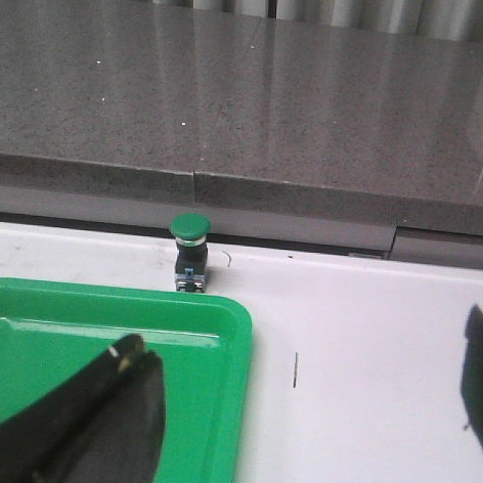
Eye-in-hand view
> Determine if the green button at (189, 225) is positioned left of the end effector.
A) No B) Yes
B) Yes
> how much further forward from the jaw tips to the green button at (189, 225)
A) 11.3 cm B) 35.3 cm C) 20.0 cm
B) 35.3 cm
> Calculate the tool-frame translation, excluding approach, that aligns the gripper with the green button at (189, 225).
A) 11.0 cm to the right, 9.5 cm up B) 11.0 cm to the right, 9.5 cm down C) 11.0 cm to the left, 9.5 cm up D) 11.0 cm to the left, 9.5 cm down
D) 11.0 cm to the left, 9.5 cm down
